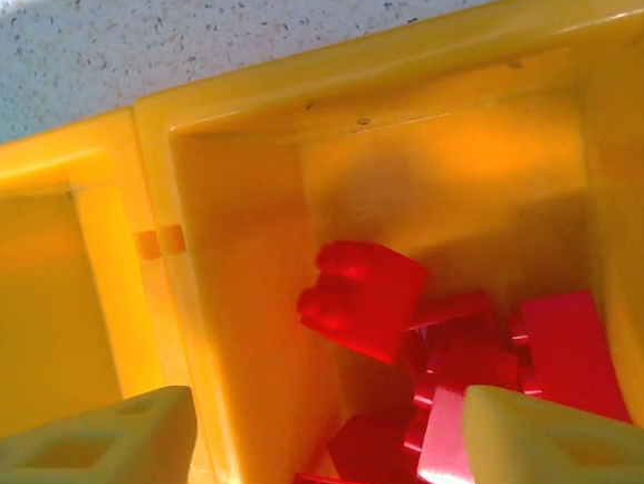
Q: Nearer to camera: the surface at (363, 200), or the surface at (451, 82)? Reply in plain English.
A: It looks like the surface at (451, 82) is nearer.
Q: How far do you reckon the surface at (128, 7) is from the surface at (34, 295)? Use cm. Reply in plain English.
A: Around 13.2 cm, point to point.
Q: Along the viewing direction, how far away is the surface at (538, 348)? Use cm. Reply in plain English.
A: It's roughly 12.6 cm from the lens.
Q: What's the spatial distance between the surface at (80, 309) and the surface at (363, 200)? Use cm. Reply in plain English.
A: ~14.7 cm
Q: Where along the depth axis is the surface at (34, 295), counting from the camera? Use cm. Reply in plain English.
A: 18.7 cm, roughly.
Q: Please report the distance between the lens and the surface at (128, 7). Use cm. Reply in plain English.
A: Depth: 18.9 cm.
Q: Give me the range from the camera to the surface at (194, 473). Use cm. Reply in plain English.
A: The depth is 11.9 cm.
